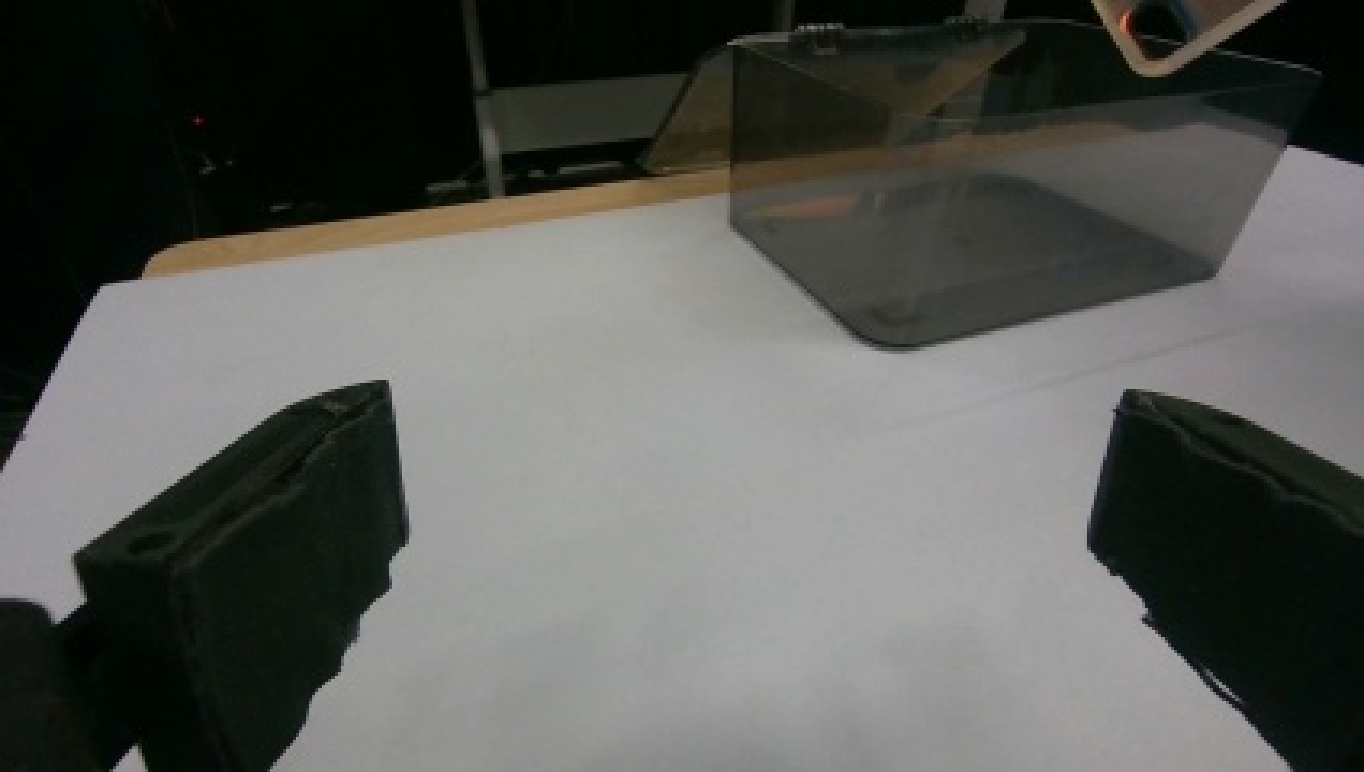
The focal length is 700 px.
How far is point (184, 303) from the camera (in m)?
0.333
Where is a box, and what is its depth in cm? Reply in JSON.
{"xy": [998, 194], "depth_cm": 27.1}
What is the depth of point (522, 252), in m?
0.380
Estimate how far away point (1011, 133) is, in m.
0.255
